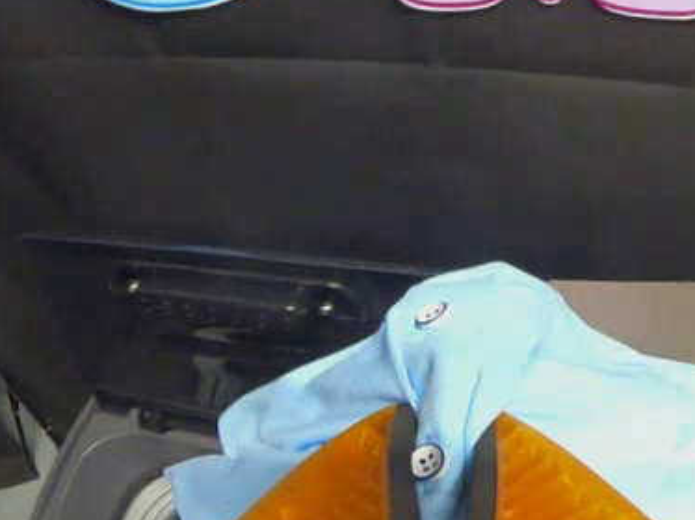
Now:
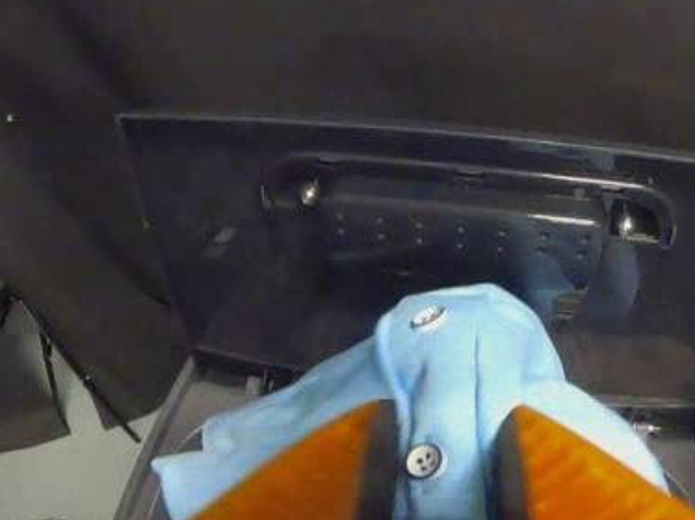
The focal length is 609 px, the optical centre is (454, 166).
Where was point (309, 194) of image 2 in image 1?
[135, 292]
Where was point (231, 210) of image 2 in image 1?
[92, 298]
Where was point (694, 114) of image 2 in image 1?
[502, 199]
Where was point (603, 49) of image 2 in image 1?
[410, 152]
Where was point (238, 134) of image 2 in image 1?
[86, 252]
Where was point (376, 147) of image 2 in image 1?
[160, 261]
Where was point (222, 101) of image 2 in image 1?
[126, 202]
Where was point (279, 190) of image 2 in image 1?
[115, 286]
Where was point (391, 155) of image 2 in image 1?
[169, 266]
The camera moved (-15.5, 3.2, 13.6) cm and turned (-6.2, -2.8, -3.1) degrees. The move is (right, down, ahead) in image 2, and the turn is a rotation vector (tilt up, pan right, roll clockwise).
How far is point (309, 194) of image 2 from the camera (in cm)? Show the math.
Same point in image 1: (135, 292)
Lens distortion: too large to triangulate
Depth by eye ~ 28.2 cm
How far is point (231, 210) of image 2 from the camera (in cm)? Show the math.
Same point in image 1: (92, 298)
Lens distortion: too large to triangulate
Depth by eye ~ 29.5 cm
